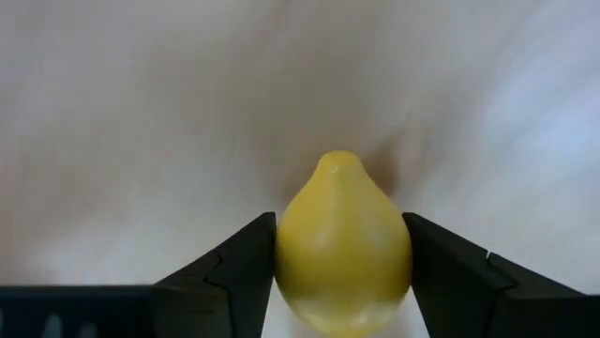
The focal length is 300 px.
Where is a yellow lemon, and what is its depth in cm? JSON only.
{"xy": [342, 248], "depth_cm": 7.6}
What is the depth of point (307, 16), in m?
0.069
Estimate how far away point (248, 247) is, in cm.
7.5
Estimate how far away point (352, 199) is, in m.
0.079
